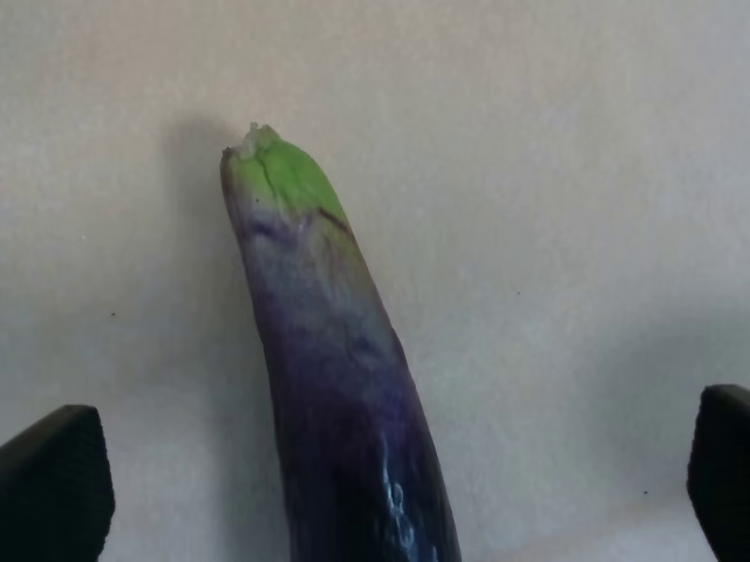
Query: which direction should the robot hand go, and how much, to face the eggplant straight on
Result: 6 millimetres left, 36 millimetres down
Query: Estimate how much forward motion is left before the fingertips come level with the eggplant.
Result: 30 millimetres
